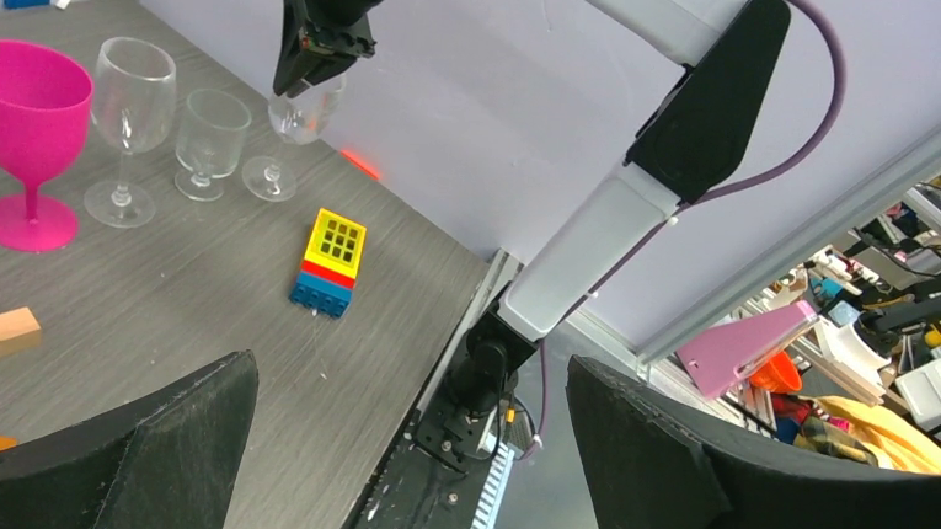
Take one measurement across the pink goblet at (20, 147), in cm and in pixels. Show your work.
Real span ≈ 18.2 cm
Opposite edges: (10, 247), (31, 44)
Span in the image = √((31 − 10)² + (247 − 44)²) = 204 px
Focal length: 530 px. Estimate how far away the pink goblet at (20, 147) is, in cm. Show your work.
Distance = focal length × real span ÷ span in the image = 530 × 18.2 ÷ 204 = 47.3 cm
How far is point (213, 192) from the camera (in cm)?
64.7
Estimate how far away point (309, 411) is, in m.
0.53
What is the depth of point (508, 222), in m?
0.84
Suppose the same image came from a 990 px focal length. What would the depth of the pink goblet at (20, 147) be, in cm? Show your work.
Distance = focal length × real span ÷ span in the image = 990 × 18.2 ÷ 204 = 88.3 cm
